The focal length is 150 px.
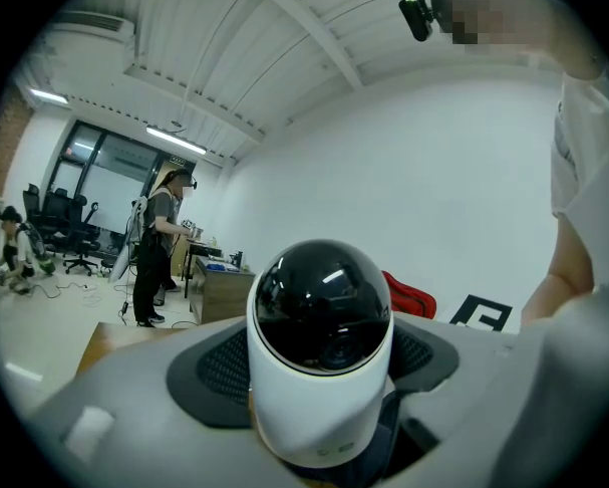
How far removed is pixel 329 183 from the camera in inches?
44.27

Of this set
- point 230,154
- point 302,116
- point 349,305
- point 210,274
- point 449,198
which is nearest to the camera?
point 349,305

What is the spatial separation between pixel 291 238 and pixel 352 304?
46.93 inches

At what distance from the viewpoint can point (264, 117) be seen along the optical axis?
6.331 ft

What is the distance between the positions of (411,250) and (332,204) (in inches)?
24.26

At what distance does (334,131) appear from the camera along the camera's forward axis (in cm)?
121.5

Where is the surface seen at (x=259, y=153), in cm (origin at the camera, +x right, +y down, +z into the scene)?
(-76.3, -150.9, 226.4)

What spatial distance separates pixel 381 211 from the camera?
2.665ft

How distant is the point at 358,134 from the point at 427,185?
0.726 meters

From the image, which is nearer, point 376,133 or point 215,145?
point 376,133

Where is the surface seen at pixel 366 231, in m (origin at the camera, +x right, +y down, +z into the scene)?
(0.369, -0.075, 0.855)

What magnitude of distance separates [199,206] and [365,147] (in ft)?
11.624

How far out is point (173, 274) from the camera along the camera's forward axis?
2.593 meters

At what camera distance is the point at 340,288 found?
91 mm

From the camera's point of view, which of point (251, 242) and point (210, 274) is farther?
point (251, 242)

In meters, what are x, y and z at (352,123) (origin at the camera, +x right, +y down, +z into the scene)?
(0.413, -1.075, 1.090)

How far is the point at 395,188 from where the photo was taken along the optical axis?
2.546 feet

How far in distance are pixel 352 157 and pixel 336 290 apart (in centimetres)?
121.2

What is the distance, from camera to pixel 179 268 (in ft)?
8.649

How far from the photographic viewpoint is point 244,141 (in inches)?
100.30

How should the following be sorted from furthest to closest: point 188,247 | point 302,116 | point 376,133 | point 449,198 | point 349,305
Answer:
point 188,247, point 302,116, point 376,133, point 449,198, point 349,305

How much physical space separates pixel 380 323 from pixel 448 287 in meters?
0.748
